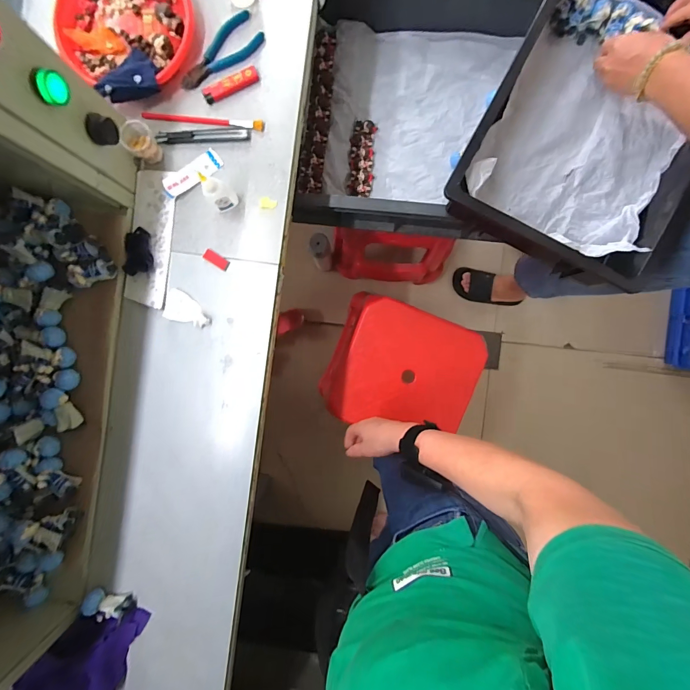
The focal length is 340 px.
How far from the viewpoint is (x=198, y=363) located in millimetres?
459

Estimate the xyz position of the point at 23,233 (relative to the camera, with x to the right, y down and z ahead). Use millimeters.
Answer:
(-384, -133, 403)

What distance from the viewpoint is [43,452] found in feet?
1.448

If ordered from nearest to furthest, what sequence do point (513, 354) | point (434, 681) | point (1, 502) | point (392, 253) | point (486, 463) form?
point (434, 681)
point (486, 463)
point (1, 502)
point (392, 253)
point (513, 354)

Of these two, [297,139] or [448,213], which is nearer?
[297,139]

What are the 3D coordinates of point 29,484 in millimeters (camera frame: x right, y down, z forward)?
(-393, 174, 421)

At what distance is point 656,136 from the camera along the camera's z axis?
1.810 feet

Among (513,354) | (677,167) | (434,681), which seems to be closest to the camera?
(434,681)

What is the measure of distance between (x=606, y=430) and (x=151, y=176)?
4.853ft

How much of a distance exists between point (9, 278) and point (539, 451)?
1440mm

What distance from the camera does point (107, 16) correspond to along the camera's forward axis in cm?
45.4

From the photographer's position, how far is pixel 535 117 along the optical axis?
55.1 centimetres

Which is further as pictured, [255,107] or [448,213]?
[448,213]

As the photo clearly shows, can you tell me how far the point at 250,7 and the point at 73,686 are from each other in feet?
2.998

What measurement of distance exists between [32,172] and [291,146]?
31.1cm

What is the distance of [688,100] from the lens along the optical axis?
406 millimetres

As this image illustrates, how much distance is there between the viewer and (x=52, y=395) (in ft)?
1.398

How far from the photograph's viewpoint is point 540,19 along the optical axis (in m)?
0.466

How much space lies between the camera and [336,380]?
0.753m

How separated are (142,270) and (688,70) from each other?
73.3 cm

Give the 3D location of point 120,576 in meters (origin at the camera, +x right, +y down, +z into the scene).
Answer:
(-0.313, 0.322, 0.470)

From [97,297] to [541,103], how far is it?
73.1 centimetres

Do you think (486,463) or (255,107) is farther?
(255,107)
